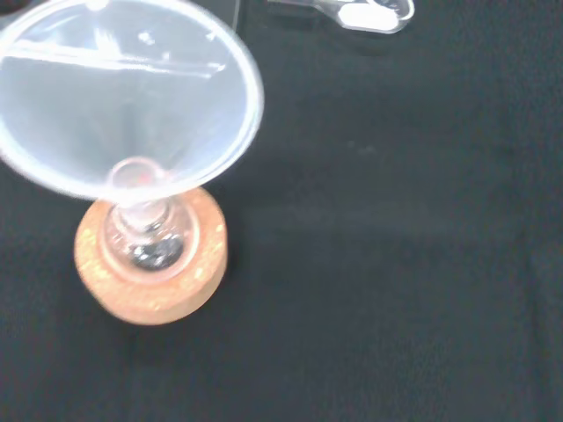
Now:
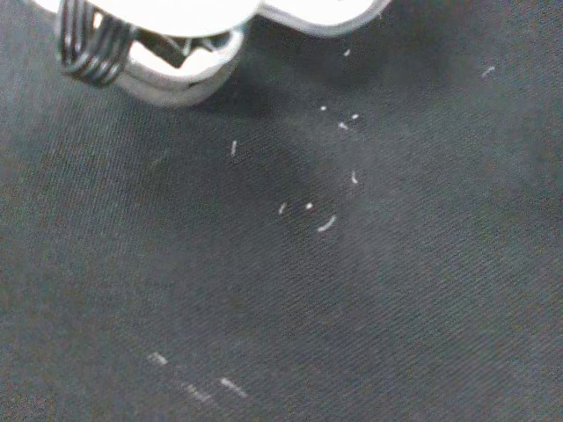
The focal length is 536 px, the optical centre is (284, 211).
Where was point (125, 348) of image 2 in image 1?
[340, 139]
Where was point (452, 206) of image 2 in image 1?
[432, 102]
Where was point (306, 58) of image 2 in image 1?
[382, 58]
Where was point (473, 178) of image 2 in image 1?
[438, 94]
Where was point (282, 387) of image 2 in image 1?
[385, 149]
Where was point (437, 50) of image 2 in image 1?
[426, 54]
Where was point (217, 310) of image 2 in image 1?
[364, 130]
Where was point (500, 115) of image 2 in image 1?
[447, 75]
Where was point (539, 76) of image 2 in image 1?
[460, 63]
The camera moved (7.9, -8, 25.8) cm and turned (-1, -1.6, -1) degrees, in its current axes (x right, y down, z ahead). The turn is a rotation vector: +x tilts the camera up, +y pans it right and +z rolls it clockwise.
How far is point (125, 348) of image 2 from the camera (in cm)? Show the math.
Same point in image 1: (340, 139)
Lens distortion: small
Corrected for the turn = (340, 139) rotated by (1, 1.6, 1) degrees = (357, 130)
Disparity in x = 357 − 125 = 232 px
Pixels from centre = 357 − 284 = 73 px
Depth = (focal length × move right − pixels from centre × move ahead) ÷ disparity = (536 × 7.9 − 73 × 25.8) ÷ 232 = (4234.4 − 1883.4) ÷ 232 = 2351 ÷ 232 = 10.1 cm
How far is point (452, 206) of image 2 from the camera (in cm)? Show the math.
Same point in image 1: (432, 102)
Lens distortion: small
Corrected for the turn = (432, 102) rotated by (1, 1.6, 1) degrees = (451, 94)
Disparity in y = 94 − 206 = -112 px
Pixels from centre = 94 − 211 = -117 px
Depth = (focal length × move down − pixels from centre × move ahead) ÷ disparity = (536 × (-8) − (-117) × 25.8) ÷ (-112) = (-4288 − (-3018.6)) ÷ (-112) = -1269.4 ÷ (-112) = 11.3 cm
